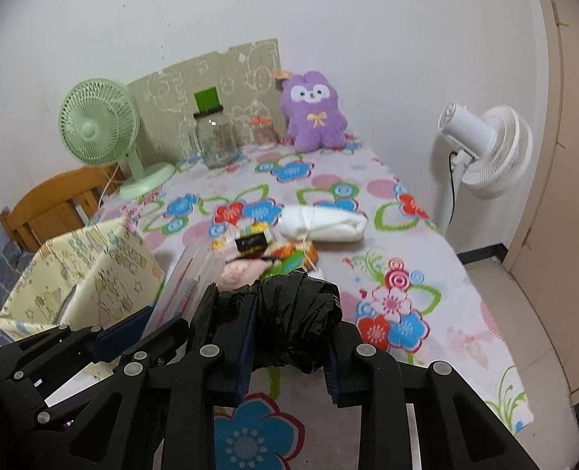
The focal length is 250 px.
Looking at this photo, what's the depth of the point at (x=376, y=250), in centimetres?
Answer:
27.7 centimetres from the camera.
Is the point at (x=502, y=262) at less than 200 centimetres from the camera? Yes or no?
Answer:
yes
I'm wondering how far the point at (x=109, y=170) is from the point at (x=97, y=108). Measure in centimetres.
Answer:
Straight line: 32.1 centimetres.
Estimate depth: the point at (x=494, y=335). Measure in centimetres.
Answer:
The depth is 16.2 centimetres.
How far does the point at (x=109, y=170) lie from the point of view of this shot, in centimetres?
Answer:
Approximately 62.6 centimetres.
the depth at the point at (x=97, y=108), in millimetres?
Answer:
I'd estimate 359 millimetres.
